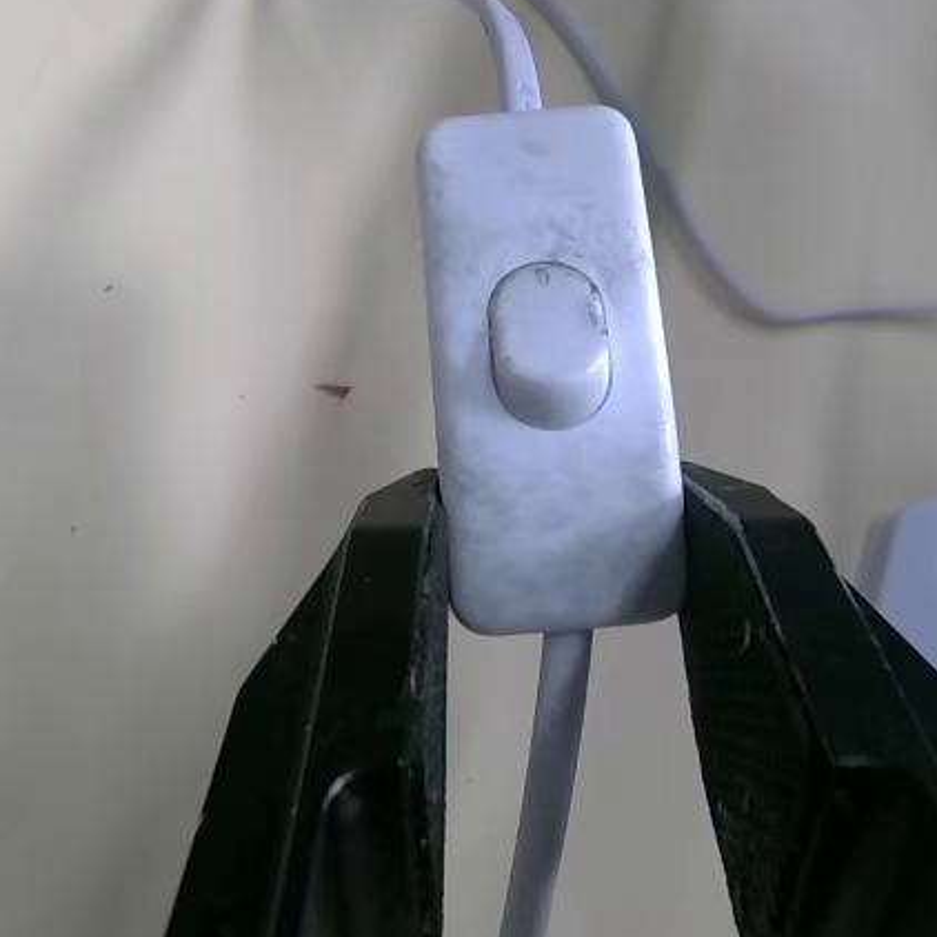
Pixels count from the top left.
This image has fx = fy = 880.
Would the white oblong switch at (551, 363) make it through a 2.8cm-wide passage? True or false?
true

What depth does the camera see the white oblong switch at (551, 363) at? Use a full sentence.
In camera coordinates, the white oblong switch at (551, 363) has a depth of 8.2cm.

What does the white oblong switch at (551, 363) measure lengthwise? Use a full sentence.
The true length of the white oblong switch at (551, 363), not its pixel size, is 1.6cm.

